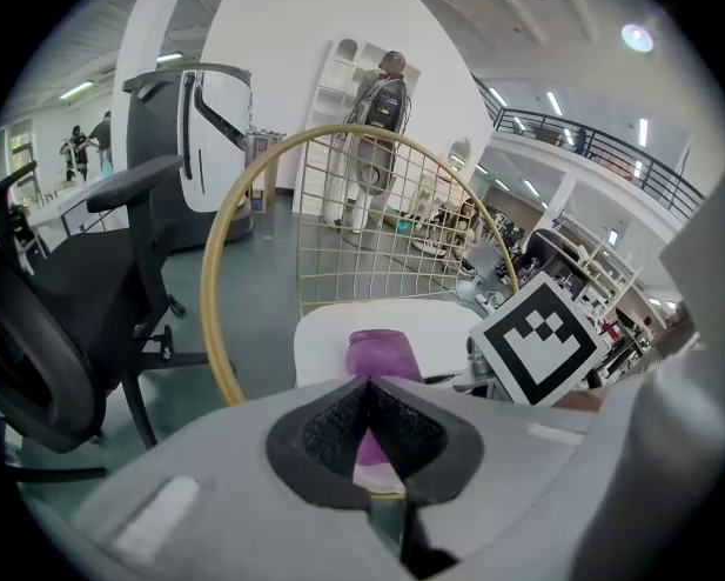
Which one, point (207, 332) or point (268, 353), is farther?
point (268, 353)

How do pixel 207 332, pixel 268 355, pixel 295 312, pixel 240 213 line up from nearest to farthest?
pixel 207 332 → pixel 268 355 → pixel 295 312 → pixel 240 213

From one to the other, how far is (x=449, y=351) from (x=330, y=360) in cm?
22.1

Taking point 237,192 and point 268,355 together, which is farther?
point 268,355

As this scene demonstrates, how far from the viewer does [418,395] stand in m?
0.08

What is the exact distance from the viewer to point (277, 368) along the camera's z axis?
566 millimetres

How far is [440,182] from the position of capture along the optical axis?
6.451ft

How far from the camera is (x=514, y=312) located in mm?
85

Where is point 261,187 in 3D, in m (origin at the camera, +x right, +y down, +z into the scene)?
(-0.837, -0.853, 1.231)

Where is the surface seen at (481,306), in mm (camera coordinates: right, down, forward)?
(1008, 135, 1337)

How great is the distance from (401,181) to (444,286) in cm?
164.8

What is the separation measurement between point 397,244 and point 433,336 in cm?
156.3

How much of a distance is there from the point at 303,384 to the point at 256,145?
1630 mm

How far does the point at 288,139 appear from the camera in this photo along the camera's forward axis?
14.5 centimetres

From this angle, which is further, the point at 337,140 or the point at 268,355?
the point at 337,140

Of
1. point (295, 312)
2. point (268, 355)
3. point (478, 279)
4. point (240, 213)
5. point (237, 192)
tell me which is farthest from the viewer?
point (478, 279)

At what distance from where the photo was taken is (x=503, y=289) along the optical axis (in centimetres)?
182.5

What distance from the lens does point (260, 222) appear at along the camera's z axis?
4.114 feet

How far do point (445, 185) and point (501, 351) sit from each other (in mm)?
2591

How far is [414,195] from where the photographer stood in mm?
2344

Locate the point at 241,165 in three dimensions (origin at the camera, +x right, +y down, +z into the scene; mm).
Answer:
(-667, -690, 742)

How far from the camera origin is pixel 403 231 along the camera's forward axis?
2.07 metres

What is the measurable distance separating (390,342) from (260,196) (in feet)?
5.41
